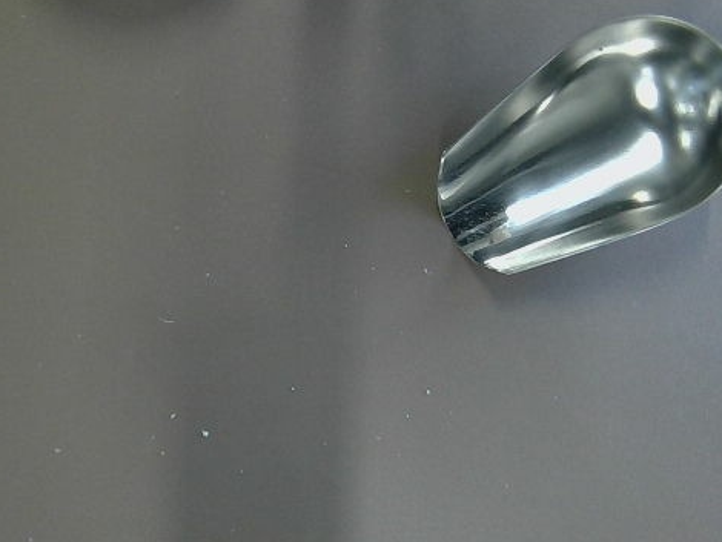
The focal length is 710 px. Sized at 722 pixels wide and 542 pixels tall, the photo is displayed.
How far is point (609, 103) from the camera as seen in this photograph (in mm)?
344

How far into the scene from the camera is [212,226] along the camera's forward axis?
0.380m

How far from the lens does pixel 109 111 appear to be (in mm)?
390

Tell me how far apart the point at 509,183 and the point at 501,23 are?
0.089 m

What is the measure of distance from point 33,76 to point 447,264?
0.248 metres

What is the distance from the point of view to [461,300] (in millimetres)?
367

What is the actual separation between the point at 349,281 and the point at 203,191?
0.302 ft

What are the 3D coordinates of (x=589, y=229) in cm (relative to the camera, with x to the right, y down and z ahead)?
(11.3, -2.1, 34.9)

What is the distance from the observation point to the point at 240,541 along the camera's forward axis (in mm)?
367

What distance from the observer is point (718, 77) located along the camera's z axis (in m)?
0.335

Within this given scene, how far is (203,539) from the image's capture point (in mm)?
369

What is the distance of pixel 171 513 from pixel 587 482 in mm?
215

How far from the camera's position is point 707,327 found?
1.165 feet

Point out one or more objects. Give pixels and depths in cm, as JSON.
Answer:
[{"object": "metal scoop", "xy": [593, 140], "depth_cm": 34.6}]

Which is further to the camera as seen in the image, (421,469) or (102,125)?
(102,125)

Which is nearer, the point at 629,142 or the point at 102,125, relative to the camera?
the point at 629,142

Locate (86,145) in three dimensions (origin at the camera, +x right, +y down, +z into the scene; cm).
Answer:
(-14.8, -6.8, 38.9)
